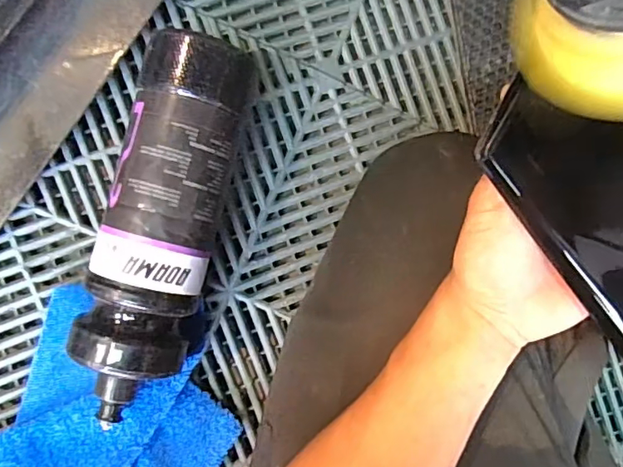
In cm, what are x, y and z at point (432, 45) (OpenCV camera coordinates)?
(10.5, -16.4, 47.2)

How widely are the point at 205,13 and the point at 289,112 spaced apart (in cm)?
10.5

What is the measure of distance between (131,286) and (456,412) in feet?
0.712

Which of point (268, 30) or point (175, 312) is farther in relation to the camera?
point (268, 30)

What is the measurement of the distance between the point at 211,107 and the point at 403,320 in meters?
0.192

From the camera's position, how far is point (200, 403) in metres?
0.434

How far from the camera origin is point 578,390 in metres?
0.388

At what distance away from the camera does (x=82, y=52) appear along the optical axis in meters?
0.419

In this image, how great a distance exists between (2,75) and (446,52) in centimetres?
35.9

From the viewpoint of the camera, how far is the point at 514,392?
0.351m

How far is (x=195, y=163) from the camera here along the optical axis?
0.364 m

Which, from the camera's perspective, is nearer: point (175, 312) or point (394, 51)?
point (175, 312)

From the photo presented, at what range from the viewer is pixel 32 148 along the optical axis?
41.4 cm

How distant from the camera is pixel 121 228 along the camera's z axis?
0.366 meters

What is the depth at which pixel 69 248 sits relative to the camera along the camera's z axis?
43.5 centimetres

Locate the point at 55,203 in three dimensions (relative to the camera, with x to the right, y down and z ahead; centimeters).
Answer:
(-20.2, -2.4, 42.6)

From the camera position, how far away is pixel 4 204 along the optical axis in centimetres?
41.0

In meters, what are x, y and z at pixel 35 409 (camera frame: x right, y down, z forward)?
(-0.208, 0.132, 0.407)

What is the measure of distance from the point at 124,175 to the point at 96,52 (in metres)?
0.122

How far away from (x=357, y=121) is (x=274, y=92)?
0.074 meters

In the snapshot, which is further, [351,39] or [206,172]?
[351,39]
